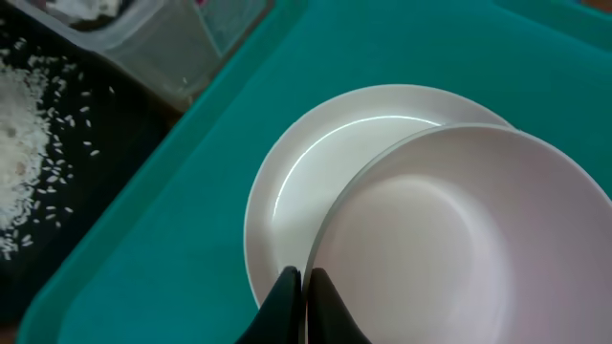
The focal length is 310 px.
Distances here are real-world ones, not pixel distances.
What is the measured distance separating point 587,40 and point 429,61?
112 millimetres

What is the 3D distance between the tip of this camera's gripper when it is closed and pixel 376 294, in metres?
0.045

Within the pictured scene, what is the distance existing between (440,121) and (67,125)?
282 mm

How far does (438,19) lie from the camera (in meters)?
0.243

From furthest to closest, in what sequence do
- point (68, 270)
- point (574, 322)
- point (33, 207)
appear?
1. point (33, 207)
2. point (68, 270)
3. point (574, 322)

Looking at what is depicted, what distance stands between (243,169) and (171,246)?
0.071 meters

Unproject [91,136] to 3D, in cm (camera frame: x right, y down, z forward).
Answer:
(-16.6, -2.7, 24.1)

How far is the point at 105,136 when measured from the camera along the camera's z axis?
24.0 centimetres

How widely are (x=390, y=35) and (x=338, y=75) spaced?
5.4 cm

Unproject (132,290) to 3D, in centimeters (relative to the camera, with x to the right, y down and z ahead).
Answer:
(-11.4, 7.9, 20.5)

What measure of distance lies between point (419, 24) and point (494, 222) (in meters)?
0.178

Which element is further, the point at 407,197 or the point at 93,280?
the point at 93,280

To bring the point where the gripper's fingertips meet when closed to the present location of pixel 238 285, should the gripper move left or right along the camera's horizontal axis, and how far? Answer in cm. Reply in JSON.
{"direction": "left", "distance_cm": 4.2}

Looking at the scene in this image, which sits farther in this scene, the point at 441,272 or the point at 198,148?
the point at 198,148

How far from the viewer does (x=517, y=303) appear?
13.1 centimetres

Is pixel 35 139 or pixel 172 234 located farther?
pixel 35 139

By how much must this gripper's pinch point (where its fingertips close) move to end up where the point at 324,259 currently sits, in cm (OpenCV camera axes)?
(0.8, -0.1, 2.4)

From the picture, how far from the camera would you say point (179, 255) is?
0.209 m

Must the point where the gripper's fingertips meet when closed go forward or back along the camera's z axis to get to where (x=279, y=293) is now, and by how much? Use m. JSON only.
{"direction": "back", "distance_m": 0.020}

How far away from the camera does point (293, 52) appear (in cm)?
24.7

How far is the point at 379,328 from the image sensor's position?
125 millimetres

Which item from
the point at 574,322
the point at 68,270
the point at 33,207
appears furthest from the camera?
the point at 33,207

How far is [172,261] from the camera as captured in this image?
208 millimetres

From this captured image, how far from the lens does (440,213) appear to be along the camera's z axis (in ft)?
0.432

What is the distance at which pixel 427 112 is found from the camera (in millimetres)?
206

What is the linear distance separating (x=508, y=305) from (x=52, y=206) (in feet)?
0.957

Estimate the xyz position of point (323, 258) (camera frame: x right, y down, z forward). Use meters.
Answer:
(0.008, 0.034, 0.119)
